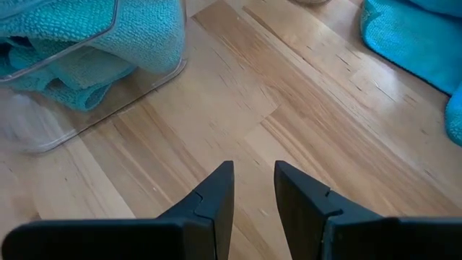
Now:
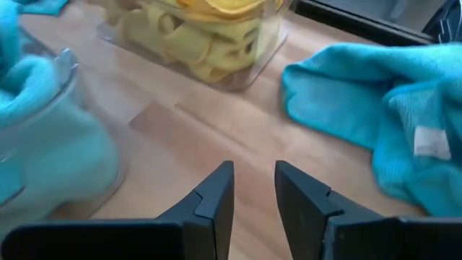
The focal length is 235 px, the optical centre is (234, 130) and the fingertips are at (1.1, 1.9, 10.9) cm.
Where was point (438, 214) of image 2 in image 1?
out of view
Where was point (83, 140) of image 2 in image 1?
[157, 2]
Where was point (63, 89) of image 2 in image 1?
out of view
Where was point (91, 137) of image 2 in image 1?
[165, 3]
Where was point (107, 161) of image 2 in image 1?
[175, 38]
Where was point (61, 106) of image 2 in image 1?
out of view
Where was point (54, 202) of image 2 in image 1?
[129, 62]
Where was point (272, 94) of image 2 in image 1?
[348, 16]
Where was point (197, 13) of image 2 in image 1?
out of view
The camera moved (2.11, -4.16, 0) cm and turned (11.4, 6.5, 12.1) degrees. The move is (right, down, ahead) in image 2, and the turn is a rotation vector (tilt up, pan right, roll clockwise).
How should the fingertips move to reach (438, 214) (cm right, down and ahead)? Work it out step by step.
Match in image 1: out of view, so can't triangulate
Estimated depth ≈ 17.0 cm
Right of the camera ≈ 14.9 cm
Down from the camera ≈ 6.2 cm
Offset = (right, down, depth) - fingertips = (14.9, 6.2, 17.0) - (1.1, 1.9, 10.9) = (13.8, 4.3, 6.1) cm
Between the fingers? no
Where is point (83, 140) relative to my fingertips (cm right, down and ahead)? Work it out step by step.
Match in image 1: (157, 2)
Lens distortion: small
Without the rotation = (157, 2) rotated by (-11.4, -6.5, -12.1) degrees = (114, 73)
Shift in y = 73 - 140 = -67 px
Pixels from centre = 73 - 130 = -57 px
Depth = (focal length * move down - pixels from centre * move ahead) / shift = (235 * (-4.16) - (-57) * 0) / (-67) = (-977.6 - 0) / (-67) = -977.6 / (-67) = 14.6 cm
Right of the camera = (x - centre x) * depth / focal length = (83 - 234) * 14.6 / 235 = -9.4 cm
Down from the camera = (y - centre y) * depth / focal length = (140 - 130) * 14.6 / 235 = 0.6 cm
Offset = (right, down, depth) - fingertips = (-9.4, 0.6, 14.6) - (1.1, 1.9, 10.9) = (-10.5, -1.3, 3.7) cm
Between the fingers? no
